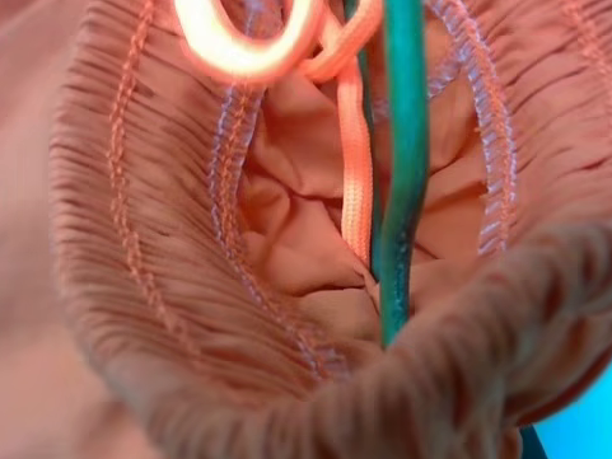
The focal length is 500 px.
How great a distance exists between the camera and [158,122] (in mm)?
96

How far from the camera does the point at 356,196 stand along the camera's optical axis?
10.4 cm

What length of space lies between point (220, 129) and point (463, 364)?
0.069 metres

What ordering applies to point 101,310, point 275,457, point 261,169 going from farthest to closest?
1. point 261,169
2. point 101,310
3. point 275,457

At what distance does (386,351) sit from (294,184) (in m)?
0.054

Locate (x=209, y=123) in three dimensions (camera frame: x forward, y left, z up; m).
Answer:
(0.102, 0.019, 0.021)

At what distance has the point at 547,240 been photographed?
62 millimetres

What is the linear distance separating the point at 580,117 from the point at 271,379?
0.215 ft

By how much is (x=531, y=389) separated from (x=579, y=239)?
0.021 meters

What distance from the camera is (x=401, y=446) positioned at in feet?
0.179

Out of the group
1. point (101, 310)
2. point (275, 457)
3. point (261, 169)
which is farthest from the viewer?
point (261, 169)

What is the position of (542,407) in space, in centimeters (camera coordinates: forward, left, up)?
(6.7, -3.3, -2.5)

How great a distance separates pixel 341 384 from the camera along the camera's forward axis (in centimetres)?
5.9

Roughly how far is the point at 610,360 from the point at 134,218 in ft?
0.261

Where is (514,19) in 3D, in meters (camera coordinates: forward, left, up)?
(0.090, -0.038, 0.038)

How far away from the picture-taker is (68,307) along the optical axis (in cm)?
7.9

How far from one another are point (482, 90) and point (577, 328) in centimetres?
5.0

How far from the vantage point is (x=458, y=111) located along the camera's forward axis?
9.7cm

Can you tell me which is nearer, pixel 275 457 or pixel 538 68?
pixel 275 457

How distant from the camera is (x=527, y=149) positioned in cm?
8.6

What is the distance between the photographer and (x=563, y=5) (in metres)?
0.085

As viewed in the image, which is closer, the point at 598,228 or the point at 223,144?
the point at 598,228

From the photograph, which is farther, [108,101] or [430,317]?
[108,101]
